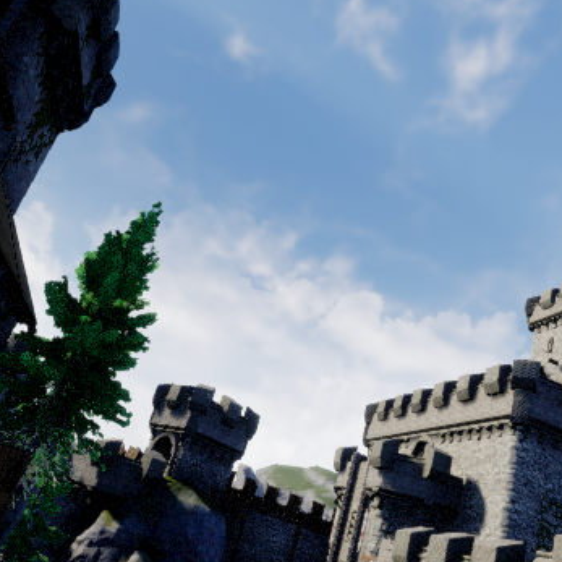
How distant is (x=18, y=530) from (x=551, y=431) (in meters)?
31.1

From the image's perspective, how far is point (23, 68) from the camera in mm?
19628

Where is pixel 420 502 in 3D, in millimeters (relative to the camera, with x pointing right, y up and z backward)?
(8825, -14456, -33210)

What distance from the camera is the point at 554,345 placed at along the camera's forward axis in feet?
166

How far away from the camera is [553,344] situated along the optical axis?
51.0 m

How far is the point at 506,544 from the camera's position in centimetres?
1950

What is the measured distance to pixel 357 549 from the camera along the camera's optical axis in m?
34.7

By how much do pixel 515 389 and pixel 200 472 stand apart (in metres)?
21.8

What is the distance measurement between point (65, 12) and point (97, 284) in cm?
1098

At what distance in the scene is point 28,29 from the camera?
2028cm

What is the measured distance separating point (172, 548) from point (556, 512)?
74.6 feet

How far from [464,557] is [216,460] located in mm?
20711

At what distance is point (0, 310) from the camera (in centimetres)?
1686

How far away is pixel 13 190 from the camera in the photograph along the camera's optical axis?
72.9ft

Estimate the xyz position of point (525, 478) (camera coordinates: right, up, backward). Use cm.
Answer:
(1401, -1164, -3066)

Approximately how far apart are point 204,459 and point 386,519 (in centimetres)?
1326

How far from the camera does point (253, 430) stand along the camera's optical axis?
3961 centimetres

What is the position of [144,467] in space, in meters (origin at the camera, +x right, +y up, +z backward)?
(-9.22, -12.63, -33.04)
